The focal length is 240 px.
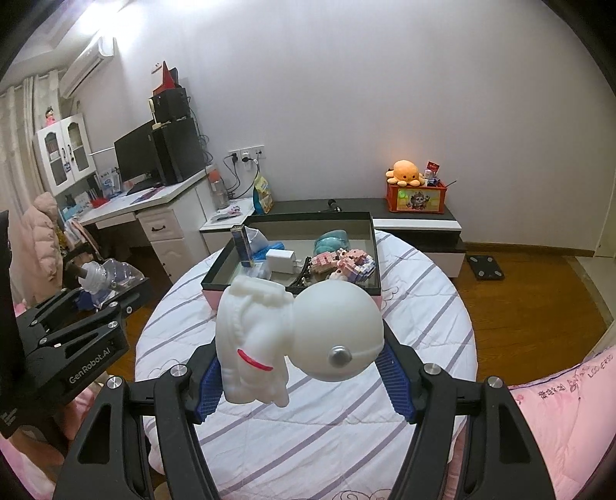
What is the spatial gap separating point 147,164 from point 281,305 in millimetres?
1762

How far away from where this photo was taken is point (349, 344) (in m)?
0.079

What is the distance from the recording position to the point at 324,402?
0.791 ft

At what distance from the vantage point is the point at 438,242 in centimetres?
112.4

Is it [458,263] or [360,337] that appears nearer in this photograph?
[360,337]

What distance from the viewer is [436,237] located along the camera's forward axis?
1.121m

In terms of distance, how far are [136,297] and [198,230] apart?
4.182 ft

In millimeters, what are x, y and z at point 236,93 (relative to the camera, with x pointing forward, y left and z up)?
(1110, 394, 1019)

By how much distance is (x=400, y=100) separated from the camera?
3.308 ft

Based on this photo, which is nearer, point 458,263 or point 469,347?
point 469,347

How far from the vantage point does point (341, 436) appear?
0.203 metres

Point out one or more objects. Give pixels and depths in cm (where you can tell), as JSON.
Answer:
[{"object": "white astronaut figurine", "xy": [293, 331], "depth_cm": 8.4}, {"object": "tall blue carton", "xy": [243, 246], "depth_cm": 38.1}, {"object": "pink-sided box", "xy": [294, 246]}]

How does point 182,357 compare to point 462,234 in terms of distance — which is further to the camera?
point 462,234

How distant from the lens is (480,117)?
91.8 centimetres

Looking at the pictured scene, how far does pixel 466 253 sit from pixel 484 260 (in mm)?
150

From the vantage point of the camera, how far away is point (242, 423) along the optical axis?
0.226 meters

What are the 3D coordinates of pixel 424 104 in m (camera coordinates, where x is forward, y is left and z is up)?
(0.983, -0.686, 0.898)

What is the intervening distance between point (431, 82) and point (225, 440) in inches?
63.26
